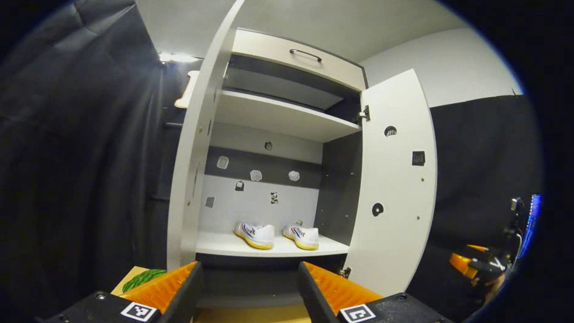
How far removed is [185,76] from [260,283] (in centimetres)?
117.8

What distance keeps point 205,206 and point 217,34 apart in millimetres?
590

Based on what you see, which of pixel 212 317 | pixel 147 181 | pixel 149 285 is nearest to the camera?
pixel 149 285

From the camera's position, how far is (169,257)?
148 millimetres

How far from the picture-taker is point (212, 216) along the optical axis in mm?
616

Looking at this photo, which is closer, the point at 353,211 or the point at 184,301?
the point at 184,301

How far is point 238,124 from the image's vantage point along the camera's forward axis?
2.248 ft

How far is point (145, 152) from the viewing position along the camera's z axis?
75.3 cm

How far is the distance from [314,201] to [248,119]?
44.1cm

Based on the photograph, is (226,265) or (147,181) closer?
(226,265)

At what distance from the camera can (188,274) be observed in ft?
0.327

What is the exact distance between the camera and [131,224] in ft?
2.196

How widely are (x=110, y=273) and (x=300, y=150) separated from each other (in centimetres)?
106.1

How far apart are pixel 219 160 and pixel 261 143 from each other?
0.555 feet

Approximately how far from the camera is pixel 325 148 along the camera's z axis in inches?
31.19

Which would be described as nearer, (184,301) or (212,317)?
(184,301)

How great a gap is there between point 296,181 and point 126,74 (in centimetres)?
88.8

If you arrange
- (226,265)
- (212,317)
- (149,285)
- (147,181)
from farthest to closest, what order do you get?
(147,181) → (226,265) → (212,317) → (149,285)

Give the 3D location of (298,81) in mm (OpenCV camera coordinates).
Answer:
(51, -321, 633)

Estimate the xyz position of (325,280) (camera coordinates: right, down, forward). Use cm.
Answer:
(3.0, 8.8, 10.5)

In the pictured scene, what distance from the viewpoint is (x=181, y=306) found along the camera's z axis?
6.4 centimetres

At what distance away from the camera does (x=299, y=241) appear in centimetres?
48.6

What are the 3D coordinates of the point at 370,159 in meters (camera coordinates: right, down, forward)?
(0.248, -0.011, 0.540)
